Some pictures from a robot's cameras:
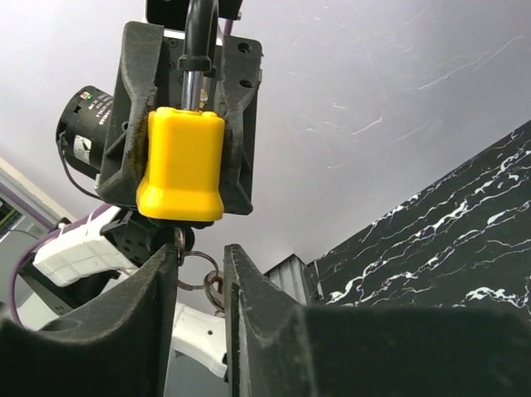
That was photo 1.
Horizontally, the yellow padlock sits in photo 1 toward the left.
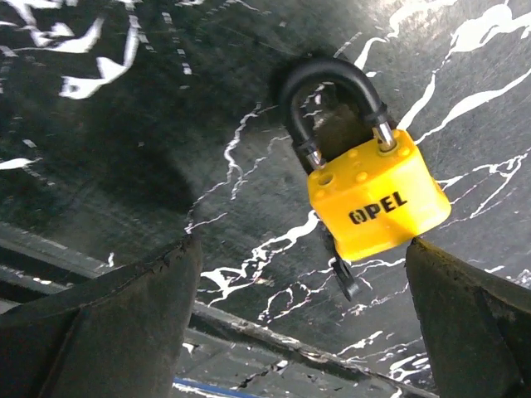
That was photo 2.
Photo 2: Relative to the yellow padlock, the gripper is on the left.
